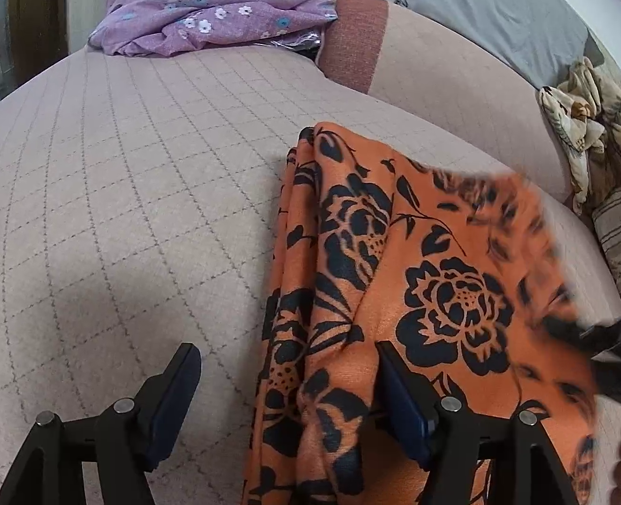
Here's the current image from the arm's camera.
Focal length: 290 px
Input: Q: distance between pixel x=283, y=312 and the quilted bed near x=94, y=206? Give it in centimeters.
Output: Roughly 14.5 centimetres.
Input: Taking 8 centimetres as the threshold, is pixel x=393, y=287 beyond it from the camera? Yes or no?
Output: Yes
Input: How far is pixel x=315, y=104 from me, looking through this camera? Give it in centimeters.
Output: 33.8 centimetres from the camera.
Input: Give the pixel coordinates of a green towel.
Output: I can't spot any green towel.
